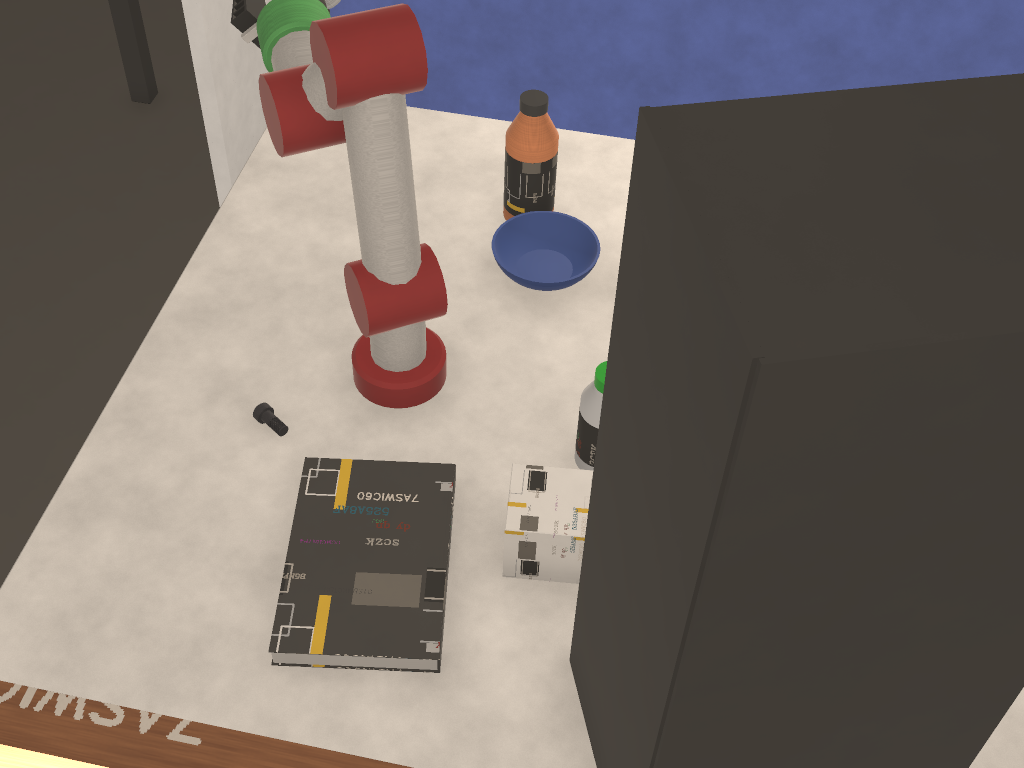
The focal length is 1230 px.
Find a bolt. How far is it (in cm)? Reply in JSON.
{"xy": [269, 418], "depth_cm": 115.5}
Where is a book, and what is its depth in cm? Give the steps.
Pixel: (366, 567)
Edges: (286, 558), (447, 571)
Apparent span = √((447 - 286)² + (571 - 558)²) = 162 px
Physical span ≈ 13.7 cm
Depth = focal length · physical span / apparent span = 1230 · 13.7 / 162 = 104.0 cm
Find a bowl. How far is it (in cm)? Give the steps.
Pixel: (545, 250)
Edges: (492, 251), (599, 251)
Apparent span = 599 - 492 = 107 px
Physical span ≈ 11.4 cm
Depth = focal length · physical span / apparent span = 1230 · 11.4 / 107 = 131.0 cm
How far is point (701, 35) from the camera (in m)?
1.600
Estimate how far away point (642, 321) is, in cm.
65.5
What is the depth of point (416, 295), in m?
1.103
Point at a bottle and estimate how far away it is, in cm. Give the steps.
Pixel: (530, 158)
Edges: (529, 211), (533, 90)
Apparent span = √((533 - 529)² + (211 - 90)²) = 121 px
Physical span ≈ 13.4 cm
Depth = focal length · physical span / apparent span = 1230 · 13.4 / 121 = 136.2 cm
